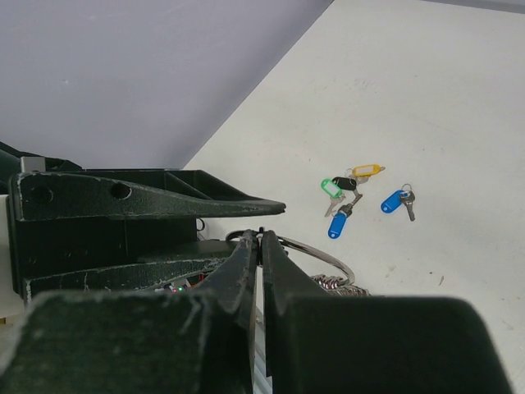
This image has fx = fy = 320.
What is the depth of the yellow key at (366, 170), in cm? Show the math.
Physical size ≈ 5.8 cm
Opposite edges: (352, 173), (385, 167)
Size in pixels = √((385 − 352)² + (173 − 167)²) = 34 px
Depth = focal length × physical size / size in pixels = 320 × 5.8 / 34 = 54.6 cm
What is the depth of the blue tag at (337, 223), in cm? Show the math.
Physical size ≈ 4.8 cm
Opposite edges: (332, 238), (341, 213)
Size in pixels = √((341 − 332)² + (238 − 213)²) = 27 px
Depth = focal length × physical size / size in pixels = 320 × 4.8 / 27 = 56.9 cm
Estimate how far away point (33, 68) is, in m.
0.59
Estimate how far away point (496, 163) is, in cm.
47.7
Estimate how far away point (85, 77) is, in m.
0.65
